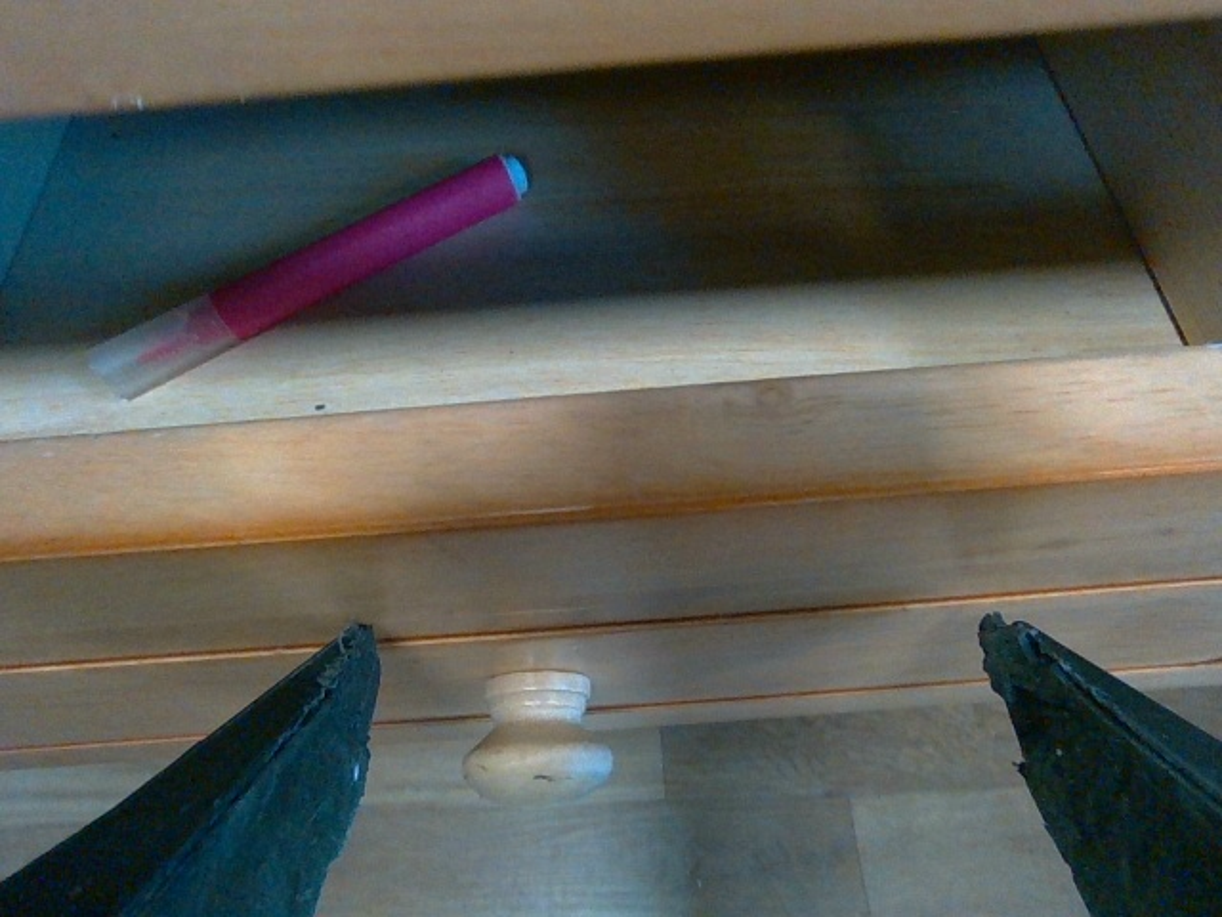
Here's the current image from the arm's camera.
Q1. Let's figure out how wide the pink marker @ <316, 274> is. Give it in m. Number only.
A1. 0.015

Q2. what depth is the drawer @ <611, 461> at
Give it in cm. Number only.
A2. 7.5

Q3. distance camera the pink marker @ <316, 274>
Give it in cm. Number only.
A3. 20.4

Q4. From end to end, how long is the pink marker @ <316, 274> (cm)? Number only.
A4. 12.5

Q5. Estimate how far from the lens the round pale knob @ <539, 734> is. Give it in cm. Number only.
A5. 11.5

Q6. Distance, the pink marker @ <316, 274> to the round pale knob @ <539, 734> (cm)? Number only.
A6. 14.5

